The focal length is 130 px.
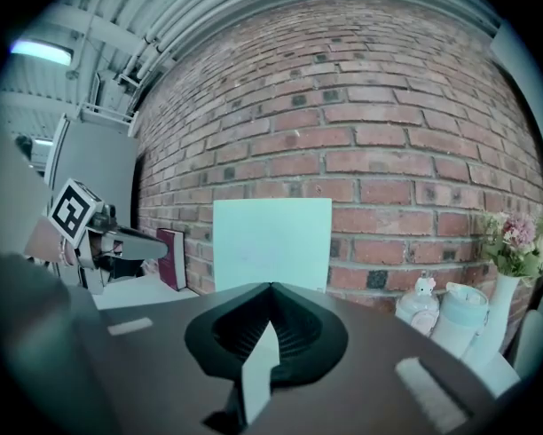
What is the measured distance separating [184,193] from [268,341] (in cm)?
51.8

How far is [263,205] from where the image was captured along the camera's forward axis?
0.236m

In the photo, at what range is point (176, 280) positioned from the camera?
1.292ft

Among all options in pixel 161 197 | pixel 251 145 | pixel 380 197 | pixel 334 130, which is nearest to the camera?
pixel 380 197

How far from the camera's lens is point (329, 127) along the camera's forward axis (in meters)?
0.244

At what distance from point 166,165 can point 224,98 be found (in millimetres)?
398

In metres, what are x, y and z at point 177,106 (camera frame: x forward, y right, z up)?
(0.520, -0.525, 0.612)

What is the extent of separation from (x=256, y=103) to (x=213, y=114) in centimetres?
18.3

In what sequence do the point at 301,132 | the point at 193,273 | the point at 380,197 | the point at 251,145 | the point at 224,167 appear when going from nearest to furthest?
1. the point at 380,197
2. the point at 301,132
3. the point at 251,145
4. the point at 224,167
5. the point at 193,273

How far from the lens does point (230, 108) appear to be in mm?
354

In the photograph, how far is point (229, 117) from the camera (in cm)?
35.4

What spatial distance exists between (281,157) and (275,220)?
0.510 feet

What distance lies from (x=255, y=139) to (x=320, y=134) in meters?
0.161

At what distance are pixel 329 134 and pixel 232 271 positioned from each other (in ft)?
1.186

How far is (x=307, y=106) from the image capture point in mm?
260

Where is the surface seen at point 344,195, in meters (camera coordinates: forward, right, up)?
(0.239, 0.142, 0.042)

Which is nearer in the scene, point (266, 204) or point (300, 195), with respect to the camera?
point (266, 204)

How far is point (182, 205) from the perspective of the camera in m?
0.443

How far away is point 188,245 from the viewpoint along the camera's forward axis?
426 mm

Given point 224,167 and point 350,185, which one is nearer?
point 350,185

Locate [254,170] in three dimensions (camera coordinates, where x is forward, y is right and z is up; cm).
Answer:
(31.8, -4.3, 11.7)

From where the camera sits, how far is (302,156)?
27.1 cm

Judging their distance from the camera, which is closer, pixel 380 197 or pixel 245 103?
pixel 380 197
